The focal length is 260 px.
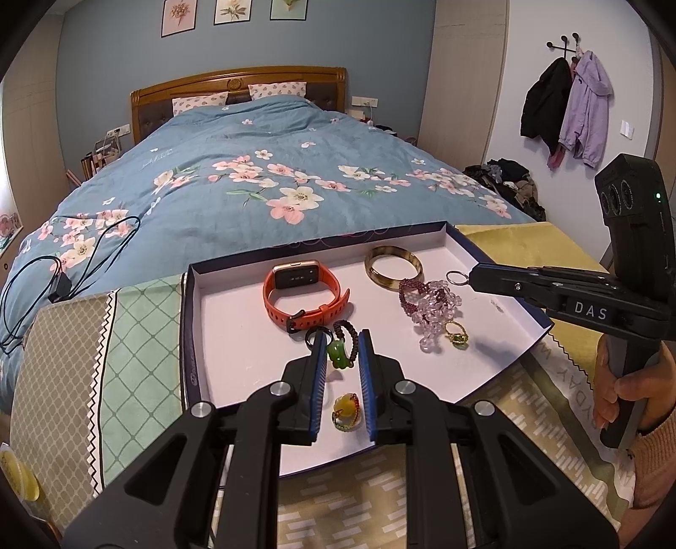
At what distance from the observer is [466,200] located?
0.682 meters

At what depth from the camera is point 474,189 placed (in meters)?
0.784

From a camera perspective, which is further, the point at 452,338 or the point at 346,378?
the point at 452,338

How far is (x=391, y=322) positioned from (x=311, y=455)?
0.423 feet

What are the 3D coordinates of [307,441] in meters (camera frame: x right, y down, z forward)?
(-0.010, 0.052, 0.067)

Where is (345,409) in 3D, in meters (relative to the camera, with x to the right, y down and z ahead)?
(0.003, 0.087, 0.148)

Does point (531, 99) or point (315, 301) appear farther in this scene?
point (531, 99)

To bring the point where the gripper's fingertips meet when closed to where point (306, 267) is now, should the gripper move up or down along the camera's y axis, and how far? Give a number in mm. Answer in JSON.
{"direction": "up", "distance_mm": 39}

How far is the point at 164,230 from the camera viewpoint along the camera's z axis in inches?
15.02

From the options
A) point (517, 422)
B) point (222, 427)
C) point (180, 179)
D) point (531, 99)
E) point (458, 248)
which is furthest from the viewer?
point (531, 99)

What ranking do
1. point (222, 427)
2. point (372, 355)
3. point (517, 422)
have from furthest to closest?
point (517, 422) > point (372, 355) > point (222, 427)

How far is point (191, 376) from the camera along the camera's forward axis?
13.7cm

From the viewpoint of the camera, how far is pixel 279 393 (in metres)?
0.076

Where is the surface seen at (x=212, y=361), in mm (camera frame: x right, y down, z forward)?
(-98, 68, 173)

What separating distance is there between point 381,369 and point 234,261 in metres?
0.183

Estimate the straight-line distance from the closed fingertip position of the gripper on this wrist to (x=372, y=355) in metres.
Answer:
0.034

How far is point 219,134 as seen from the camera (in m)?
0.942

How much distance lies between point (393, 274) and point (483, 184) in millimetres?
1596

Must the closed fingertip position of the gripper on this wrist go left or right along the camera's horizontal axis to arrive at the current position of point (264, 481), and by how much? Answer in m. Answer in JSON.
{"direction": "left", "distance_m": 0.017}

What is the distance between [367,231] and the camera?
0.895 feet

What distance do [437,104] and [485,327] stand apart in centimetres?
253.3

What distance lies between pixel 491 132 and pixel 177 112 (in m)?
2.367

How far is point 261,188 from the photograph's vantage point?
1.675 feet

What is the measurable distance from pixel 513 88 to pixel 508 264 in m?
1.865

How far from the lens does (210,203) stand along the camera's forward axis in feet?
1.457

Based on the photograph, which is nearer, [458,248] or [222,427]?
[222,427]

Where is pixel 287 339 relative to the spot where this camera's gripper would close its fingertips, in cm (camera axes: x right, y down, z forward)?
(-4.2, 1.8, 6.7)
